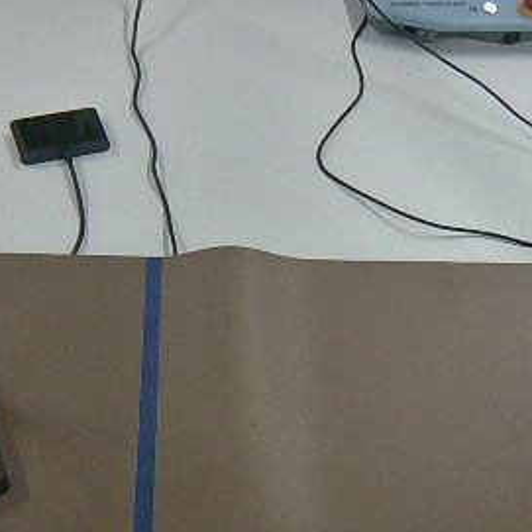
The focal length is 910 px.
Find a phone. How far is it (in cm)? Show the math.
Pixel: (61, 136)
Edge pixels: (17, 142), (102, 128)
Size in pixels = sqrt((102 - 17)^2 + (142 - 128)^2) = 86 px
Real size: about 7.1 cm
Distance = focal length * real size / size in pixels = 910 * 7.1 / 86 = 75.1 cm
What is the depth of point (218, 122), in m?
0.833
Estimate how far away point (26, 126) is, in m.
0.777
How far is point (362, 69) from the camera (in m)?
0.905
